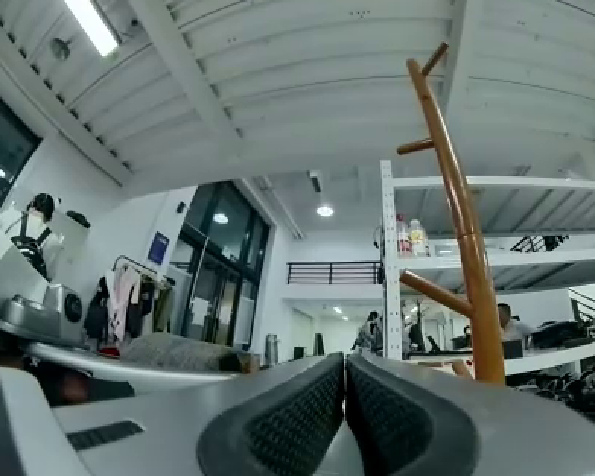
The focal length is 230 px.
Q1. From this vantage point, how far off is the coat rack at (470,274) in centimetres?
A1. around 20 cm

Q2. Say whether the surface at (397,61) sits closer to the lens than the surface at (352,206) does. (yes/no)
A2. yes

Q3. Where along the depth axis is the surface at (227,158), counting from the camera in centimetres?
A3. around 235 cm

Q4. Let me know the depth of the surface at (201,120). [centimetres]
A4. around 214 cm

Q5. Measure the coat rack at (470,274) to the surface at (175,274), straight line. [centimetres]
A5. around 473 cm

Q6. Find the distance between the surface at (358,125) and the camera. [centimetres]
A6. around 193 cm

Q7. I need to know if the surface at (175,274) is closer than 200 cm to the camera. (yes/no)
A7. no

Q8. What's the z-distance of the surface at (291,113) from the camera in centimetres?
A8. around 194 cm

